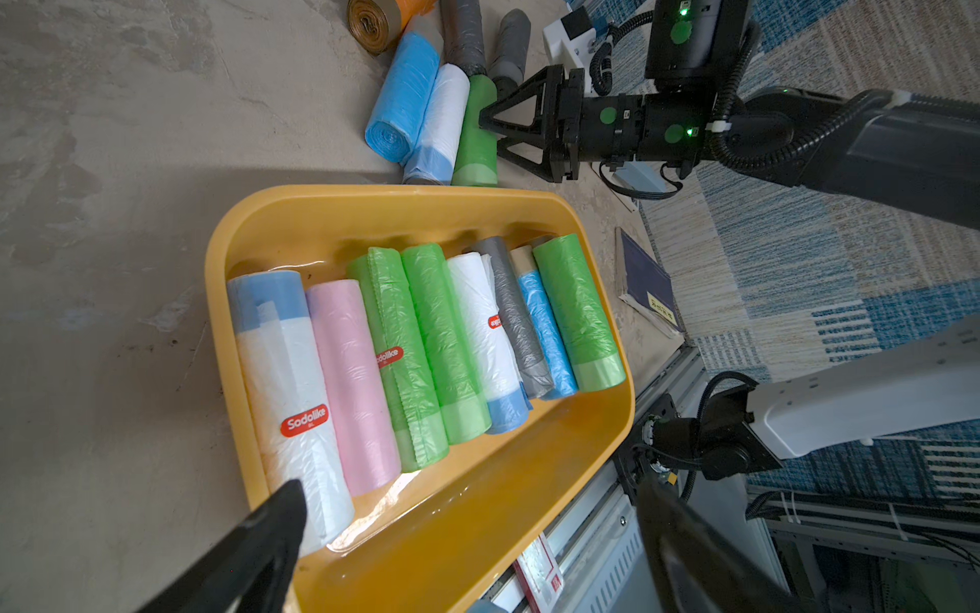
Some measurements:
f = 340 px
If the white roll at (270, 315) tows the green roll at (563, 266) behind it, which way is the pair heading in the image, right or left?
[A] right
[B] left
B
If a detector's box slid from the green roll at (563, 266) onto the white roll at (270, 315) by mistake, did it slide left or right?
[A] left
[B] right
A
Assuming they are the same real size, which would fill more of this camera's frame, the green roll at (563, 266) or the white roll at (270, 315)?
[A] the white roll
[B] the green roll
A
